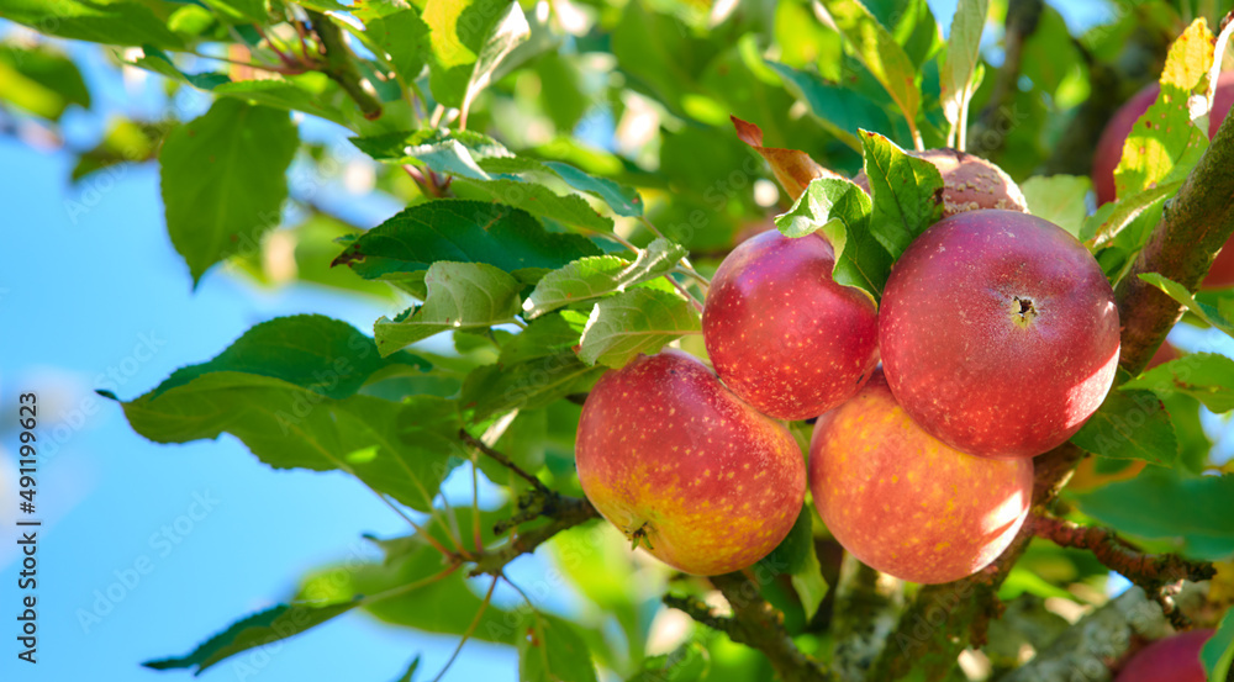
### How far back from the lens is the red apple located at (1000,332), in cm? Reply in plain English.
The depth is 34 centimeters.

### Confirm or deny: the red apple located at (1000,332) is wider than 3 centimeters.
Yes

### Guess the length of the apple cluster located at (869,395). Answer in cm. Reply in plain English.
I'd guess 16 centimeters.

